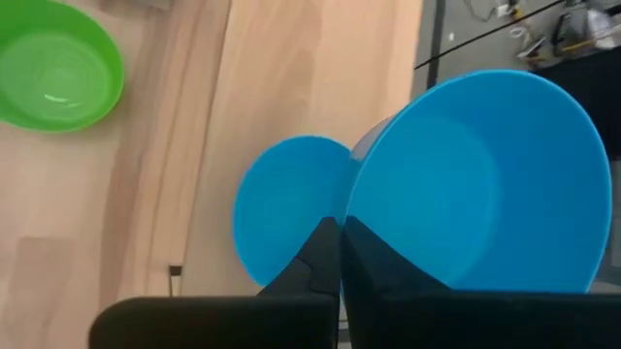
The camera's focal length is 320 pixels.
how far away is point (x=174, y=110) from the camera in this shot 363 mm.
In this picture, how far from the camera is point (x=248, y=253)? 207 mm.
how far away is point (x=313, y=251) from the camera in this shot 77 mm.
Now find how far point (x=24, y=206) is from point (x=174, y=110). 171 mm.
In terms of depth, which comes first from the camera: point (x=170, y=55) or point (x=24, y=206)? Point (x=24, y=206).
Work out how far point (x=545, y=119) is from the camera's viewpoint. 129 mm.
